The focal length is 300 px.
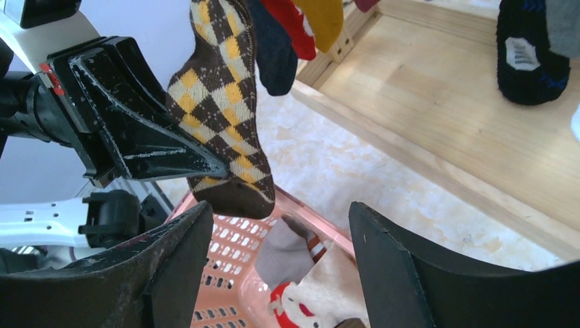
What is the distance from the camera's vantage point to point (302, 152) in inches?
19.80

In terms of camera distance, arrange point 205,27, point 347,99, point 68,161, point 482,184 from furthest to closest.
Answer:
point 68,161
point 347,99
point 482,184
point 205,27

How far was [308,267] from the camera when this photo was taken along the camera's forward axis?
0.39 meters

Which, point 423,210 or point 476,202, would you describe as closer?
point 476,202

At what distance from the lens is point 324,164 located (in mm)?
477

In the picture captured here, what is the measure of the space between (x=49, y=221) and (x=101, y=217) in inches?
2.41

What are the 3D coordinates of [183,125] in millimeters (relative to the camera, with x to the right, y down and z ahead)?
(-79, -30, 218)

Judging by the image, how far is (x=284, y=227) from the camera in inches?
15.87

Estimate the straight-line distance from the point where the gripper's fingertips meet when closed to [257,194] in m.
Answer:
0.10

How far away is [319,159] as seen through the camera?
48.4cm

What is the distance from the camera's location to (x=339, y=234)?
0.837 feet

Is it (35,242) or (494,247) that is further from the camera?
(35,242)

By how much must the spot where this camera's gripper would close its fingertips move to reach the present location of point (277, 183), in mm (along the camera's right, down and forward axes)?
(-18, 9, 351)

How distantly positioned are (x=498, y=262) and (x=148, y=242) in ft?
1.25

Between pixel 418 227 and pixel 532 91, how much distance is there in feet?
0.70

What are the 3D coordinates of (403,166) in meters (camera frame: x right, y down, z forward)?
(0.162, 0.000, 0.421)

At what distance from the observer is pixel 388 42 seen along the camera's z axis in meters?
0.51

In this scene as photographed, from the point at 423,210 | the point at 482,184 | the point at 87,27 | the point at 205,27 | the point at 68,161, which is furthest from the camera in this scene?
the point at 68,161

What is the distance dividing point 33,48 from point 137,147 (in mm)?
86

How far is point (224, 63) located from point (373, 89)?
35.4 cm

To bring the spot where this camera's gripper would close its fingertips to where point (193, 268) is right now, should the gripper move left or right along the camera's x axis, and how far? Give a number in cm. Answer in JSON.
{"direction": "left", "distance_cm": 3.5}

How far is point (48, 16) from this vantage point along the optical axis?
181 mm

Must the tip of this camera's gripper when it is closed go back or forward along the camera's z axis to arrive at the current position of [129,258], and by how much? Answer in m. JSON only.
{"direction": "back", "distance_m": 0.073}

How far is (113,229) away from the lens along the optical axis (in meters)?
0.43

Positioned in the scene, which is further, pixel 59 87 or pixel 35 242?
pixel 35 242

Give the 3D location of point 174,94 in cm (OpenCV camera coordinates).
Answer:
(-8.2, -5.0, 20.8)

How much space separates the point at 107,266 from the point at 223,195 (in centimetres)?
17.8
